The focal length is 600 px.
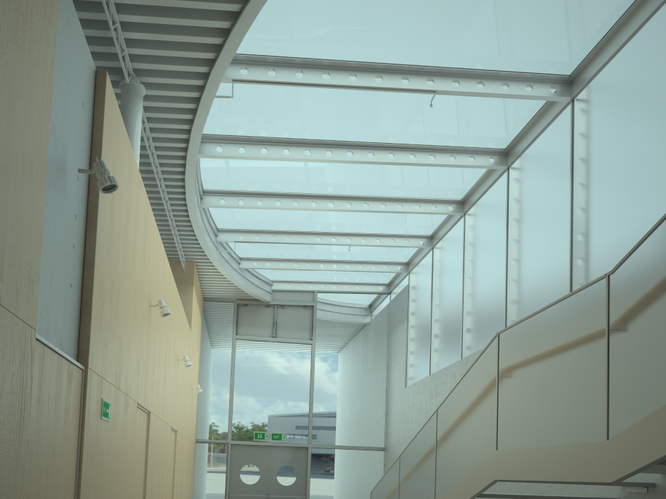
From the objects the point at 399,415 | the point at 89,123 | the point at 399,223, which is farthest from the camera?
the point at 399,415

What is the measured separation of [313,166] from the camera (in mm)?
9839

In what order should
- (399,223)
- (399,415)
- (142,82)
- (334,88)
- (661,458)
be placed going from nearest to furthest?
1. (661,458)
2. (142,82)
3. (334,88)
4. (399,223)
5. (399,415)

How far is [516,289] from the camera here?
861 centimetres

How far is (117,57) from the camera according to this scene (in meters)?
6.53

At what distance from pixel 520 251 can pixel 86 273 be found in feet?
20.4

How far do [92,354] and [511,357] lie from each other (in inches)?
125

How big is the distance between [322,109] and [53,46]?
5.16 meters

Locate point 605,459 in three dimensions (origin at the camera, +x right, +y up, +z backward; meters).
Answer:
(1.60, -1.18, -3.33)

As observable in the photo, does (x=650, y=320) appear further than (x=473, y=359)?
No

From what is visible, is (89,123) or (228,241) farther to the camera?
(228,241)

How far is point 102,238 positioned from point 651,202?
16.1 ft

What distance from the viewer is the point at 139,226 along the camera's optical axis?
233 inches

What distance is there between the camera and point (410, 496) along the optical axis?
6.87 meters

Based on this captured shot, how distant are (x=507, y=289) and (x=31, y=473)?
287 inches

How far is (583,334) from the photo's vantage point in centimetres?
387

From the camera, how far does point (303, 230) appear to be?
1232 cm

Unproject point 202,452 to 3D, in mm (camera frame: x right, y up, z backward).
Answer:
(-3175, -4744, -13754)

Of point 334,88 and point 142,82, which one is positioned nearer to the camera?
point 142,82

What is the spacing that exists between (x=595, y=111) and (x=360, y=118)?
9.19 feet

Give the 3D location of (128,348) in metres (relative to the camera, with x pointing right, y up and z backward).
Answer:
(-1.83, -0.85, -5.33)

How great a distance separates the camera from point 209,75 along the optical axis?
688 cm

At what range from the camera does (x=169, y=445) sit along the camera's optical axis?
27.7ft
